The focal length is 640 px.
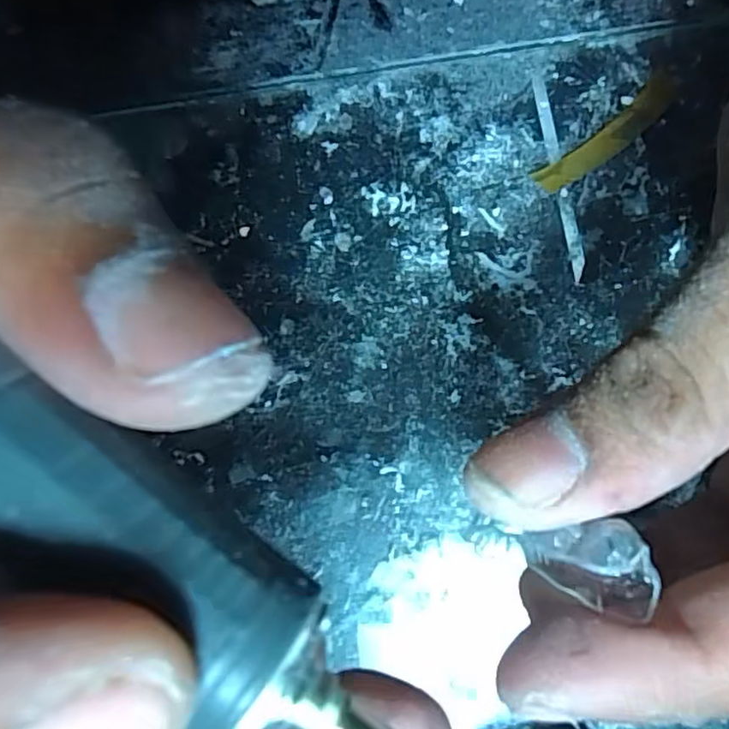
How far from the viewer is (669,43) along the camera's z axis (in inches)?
6.62

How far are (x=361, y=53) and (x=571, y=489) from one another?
0.147 meters

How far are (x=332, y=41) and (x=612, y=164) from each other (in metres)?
0.089

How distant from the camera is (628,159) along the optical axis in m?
0.162

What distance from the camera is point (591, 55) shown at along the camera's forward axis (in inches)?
6.68

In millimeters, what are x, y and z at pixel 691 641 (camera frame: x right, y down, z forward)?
(40, 33, 77)

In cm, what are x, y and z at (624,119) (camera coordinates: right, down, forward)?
(7.2, -6.8, 16.4)

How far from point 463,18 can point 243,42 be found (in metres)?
0.065

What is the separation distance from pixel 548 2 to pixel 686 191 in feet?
0.230

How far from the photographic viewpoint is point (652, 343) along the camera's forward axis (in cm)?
8.5

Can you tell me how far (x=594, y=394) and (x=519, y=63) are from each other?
0.124 meters

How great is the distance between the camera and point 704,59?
0.540 ft

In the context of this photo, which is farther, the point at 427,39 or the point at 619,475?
the point at 427,39

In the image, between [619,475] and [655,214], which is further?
[655,214]

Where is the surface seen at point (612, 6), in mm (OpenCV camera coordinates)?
(73, -106, 171)

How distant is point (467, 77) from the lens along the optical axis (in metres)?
0.172

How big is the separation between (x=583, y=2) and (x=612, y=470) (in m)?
0.155

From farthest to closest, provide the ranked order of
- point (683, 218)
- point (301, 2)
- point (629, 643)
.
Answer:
point (301, 2) → point (683, 218) → point (629, 643)

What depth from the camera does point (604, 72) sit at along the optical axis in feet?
0.551

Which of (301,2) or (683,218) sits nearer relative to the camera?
(683,218)

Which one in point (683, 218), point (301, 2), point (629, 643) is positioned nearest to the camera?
point (629, 643)

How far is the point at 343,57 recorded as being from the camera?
17.9 cm

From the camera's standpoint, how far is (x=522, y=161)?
6.60 inches
